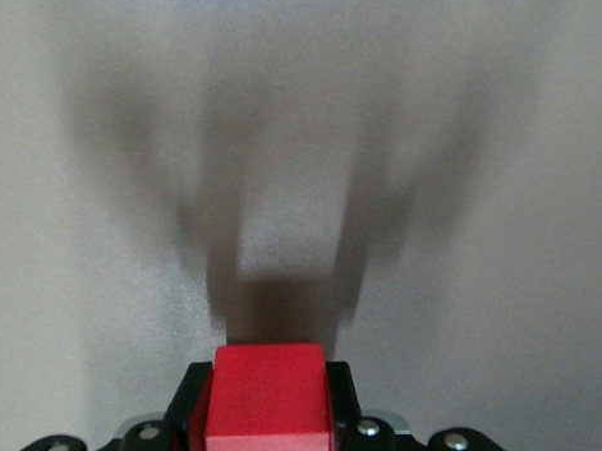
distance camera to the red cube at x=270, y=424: 14.1 centimetres.
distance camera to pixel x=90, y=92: 14.3 centimetres.
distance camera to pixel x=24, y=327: 17.6 centimetres.
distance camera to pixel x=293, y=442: 13.9 centimetres.
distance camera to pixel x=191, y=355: 18.5 centimetres.
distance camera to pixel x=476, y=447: 10.7 centimetres.
